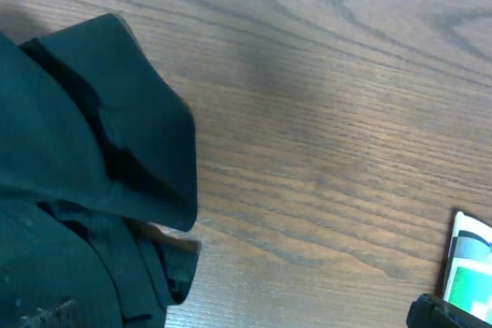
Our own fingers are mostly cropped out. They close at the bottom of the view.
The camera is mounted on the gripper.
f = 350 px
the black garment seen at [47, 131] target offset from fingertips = Left by 128mm, up by 7mm, forward by 149mm.
